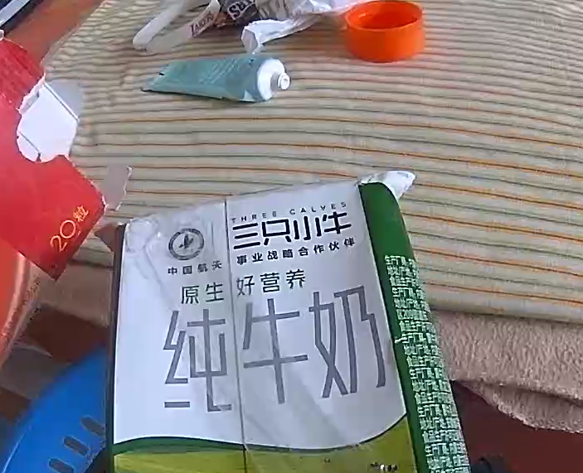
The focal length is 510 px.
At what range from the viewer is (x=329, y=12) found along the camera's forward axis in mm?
287

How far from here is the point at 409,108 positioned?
249 millimetres

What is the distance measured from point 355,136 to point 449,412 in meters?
0.17

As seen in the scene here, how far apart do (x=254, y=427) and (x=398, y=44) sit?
24.2 cm

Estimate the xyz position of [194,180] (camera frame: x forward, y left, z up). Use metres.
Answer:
(0.254, 0.049, 0.029)

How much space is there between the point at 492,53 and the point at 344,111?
4.03 inches

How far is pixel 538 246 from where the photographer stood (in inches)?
7.36

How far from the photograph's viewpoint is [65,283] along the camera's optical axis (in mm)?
231

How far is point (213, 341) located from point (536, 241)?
0.471 ft

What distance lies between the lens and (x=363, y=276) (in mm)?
111

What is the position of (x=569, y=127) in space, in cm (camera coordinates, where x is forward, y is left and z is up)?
(22.4, -13.6, 5.9)

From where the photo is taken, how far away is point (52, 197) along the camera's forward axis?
157 mm

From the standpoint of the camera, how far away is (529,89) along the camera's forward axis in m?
0.25

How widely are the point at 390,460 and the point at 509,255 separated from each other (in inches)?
4.92

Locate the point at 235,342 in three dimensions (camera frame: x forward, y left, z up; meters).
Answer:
(0.105, 0.012, -0.022)

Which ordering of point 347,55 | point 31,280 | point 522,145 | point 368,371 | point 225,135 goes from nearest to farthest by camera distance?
1. point 368,371
2. point 31,280
3. point 522,145
4. point 225,135
5. point 347,55

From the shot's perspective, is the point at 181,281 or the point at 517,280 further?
the point at 517,280

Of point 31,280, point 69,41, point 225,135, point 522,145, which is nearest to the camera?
point 31,280

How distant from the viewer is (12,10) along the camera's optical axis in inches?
23.20

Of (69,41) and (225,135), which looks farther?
(69,41)

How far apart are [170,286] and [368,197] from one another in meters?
0.05

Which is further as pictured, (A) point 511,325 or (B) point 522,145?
(B) point 522,145

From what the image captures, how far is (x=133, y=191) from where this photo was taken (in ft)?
0.85
